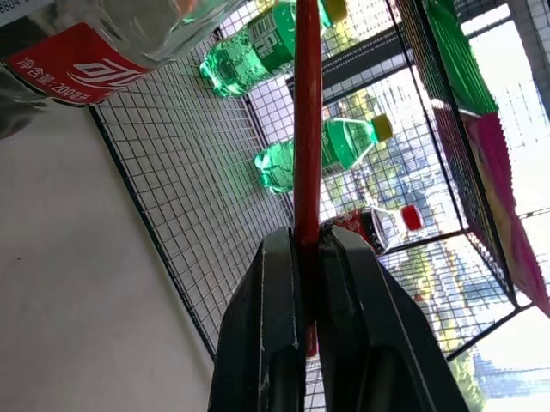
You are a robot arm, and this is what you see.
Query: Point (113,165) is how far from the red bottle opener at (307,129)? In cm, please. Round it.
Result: Approximately 17 cm.
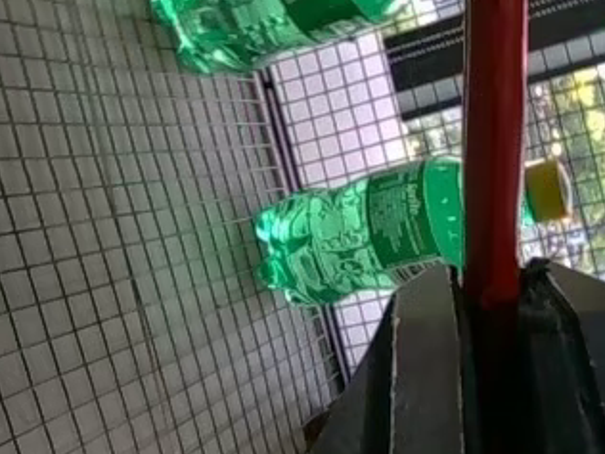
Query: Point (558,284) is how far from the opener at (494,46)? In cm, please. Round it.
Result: Approximately 3 cm.
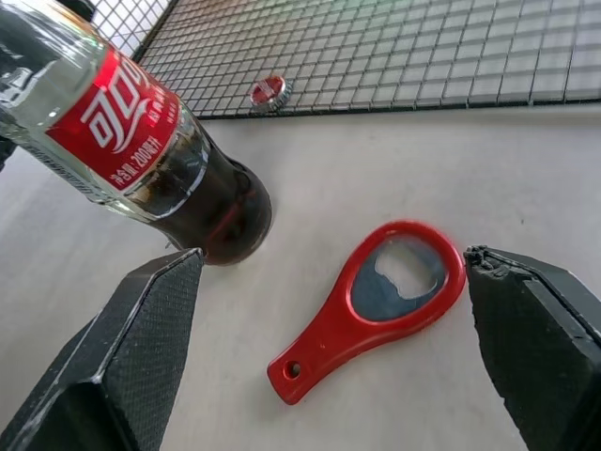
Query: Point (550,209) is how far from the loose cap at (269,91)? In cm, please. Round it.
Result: Approximately 17 cm.
